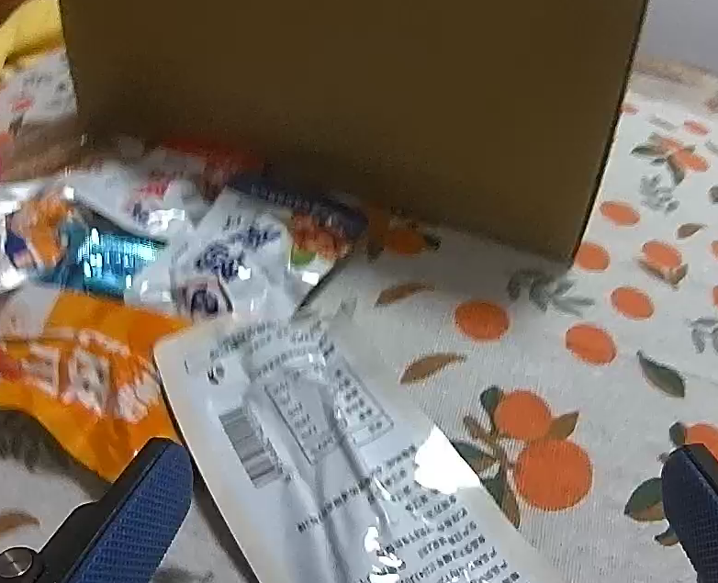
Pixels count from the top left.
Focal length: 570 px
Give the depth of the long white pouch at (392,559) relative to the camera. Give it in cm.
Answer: Roughly 12.4 cm.
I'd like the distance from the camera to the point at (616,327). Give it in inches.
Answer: Roughly 8.0 in.
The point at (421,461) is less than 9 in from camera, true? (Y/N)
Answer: Y.
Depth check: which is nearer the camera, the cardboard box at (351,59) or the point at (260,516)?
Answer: The point at (260,516).
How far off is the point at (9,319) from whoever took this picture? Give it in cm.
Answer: Roughly 18.2 cm.
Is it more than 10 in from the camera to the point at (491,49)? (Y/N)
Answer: N.
